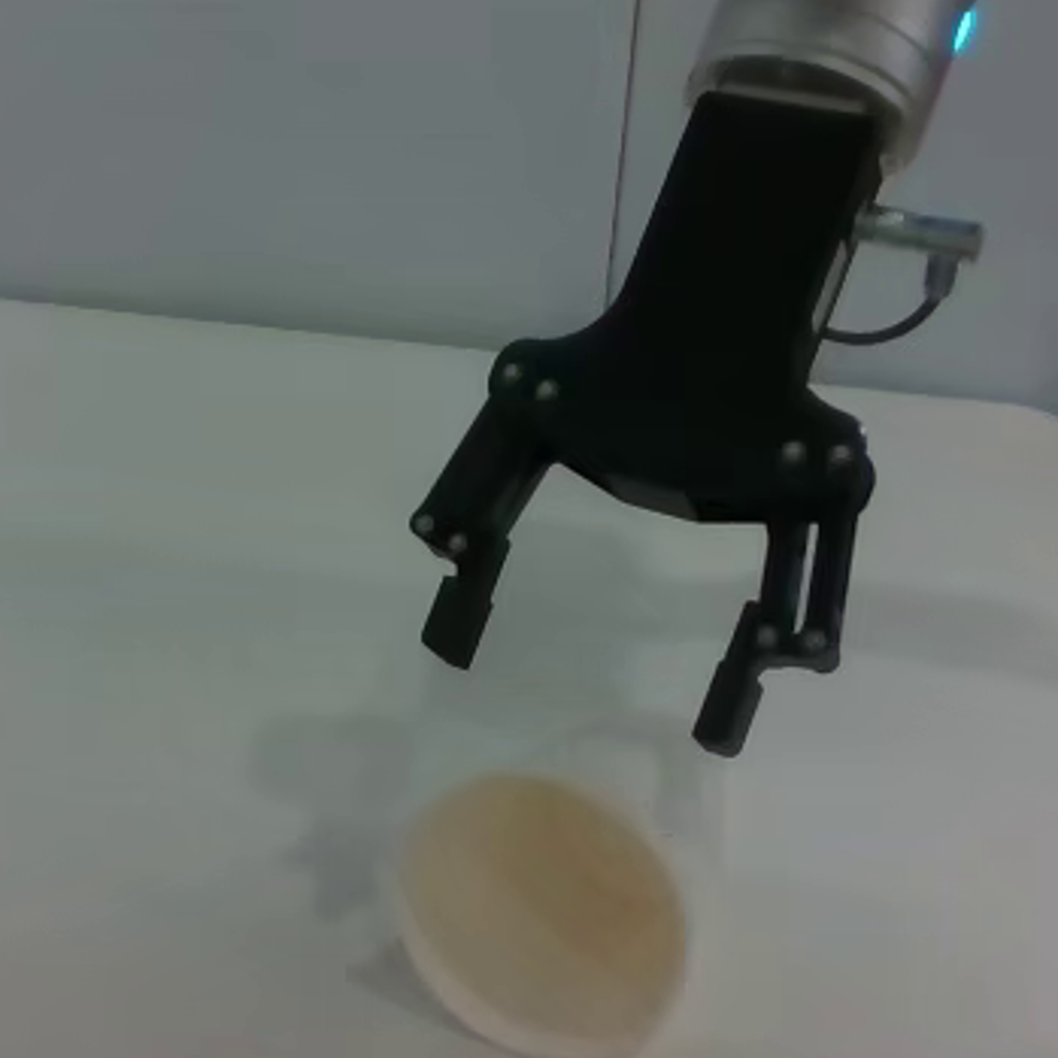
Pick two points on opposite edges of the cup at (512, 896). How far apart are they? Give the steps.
Physical size ≈ 7.7 cm
Edge pixels: (408, 827), (670, 1002)
Apparent size = √((670 - 408)² + (1002 - 827)²) = 315 px
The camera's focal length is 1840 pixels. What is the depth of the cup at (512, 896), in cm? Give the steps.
Depth = focal length · physical size / apparent size = 1840 · 7.7 / 315 = 45.0 cm
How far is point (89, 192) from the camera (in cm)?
92.0
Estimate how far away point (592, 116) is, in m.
0.85
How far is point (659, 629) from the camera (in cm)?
64.8
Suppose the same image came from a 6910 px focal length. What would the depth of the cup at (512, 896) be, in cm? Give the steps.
Depth = focal length · physical size / apparent size = 6910 · 7.7 / 315 = 168.9 cm
